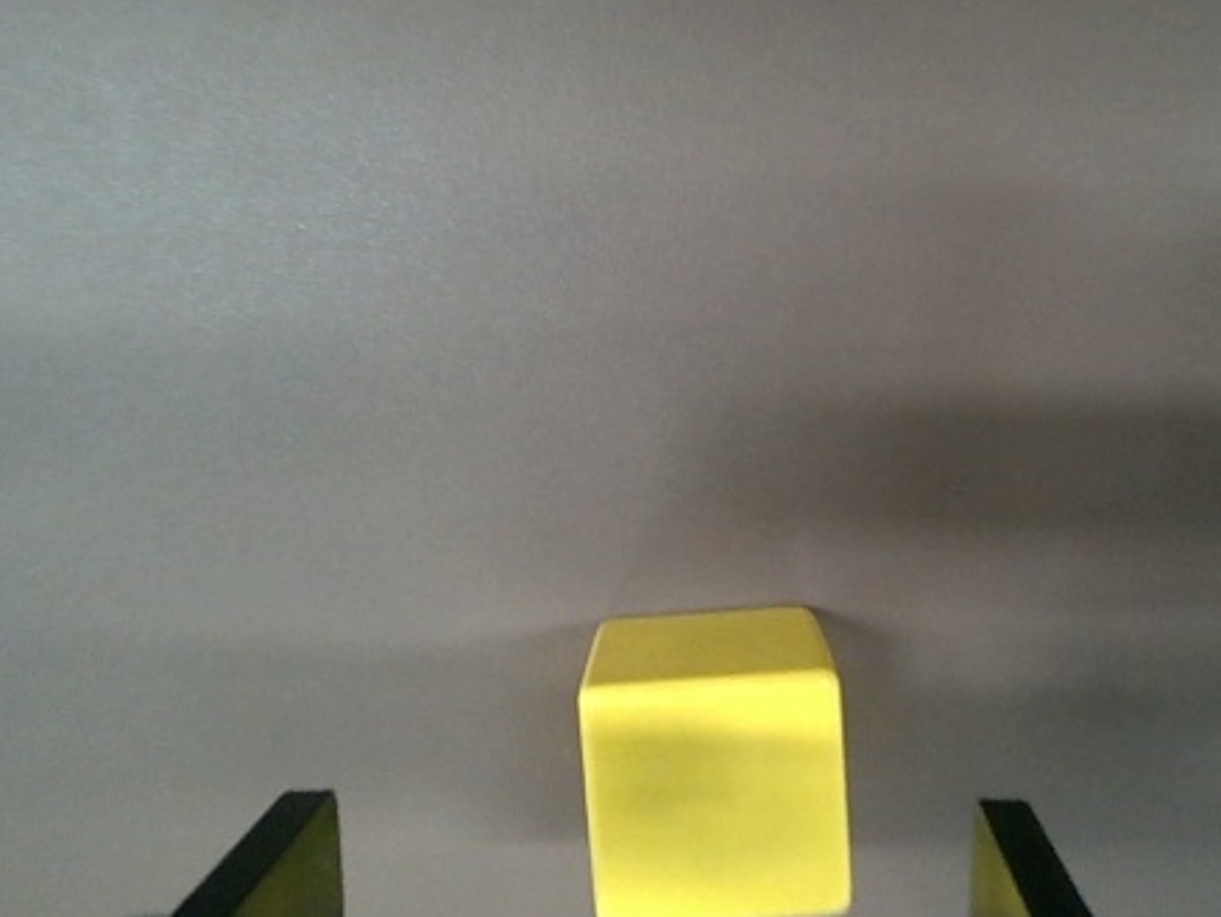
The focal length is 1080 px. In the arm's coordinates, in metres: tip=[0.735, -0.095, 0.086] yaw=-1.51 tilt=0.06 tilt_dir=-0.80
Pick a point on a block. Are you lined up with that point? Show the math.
Block: at (712, 765)
Going straight down, the gripper lands at: (668, 729)
Offset right in the picture: about 0.008 m
Offset up in the picture: about -0.006 m
Picture right, in the arm's axes = (cos(yaw), sin(yaw)) = (cos(-1.51), sin(-1.51)) = (0.061, -0.998)
Picture up, in the arm's axes = (-sin(yaw), cos(yaw)) = (0.998, 0.061)
Move = offset right * picture right + offset up * picture up = 0.008 * (0.061, -0.998) + (-0.006) * (0.998, 0.061) = (-0.006, -0.008) m
Goal = tip + move = (0.735, -0.095) + (-0.006, -0.008) = (0.729, -0.103) m
Distance to move = sqrt((-0.006)^2 + (-0.008)^2) = 0.010 m
Lined up (within 0.02 m)? 0.010 < 0.02, so yes
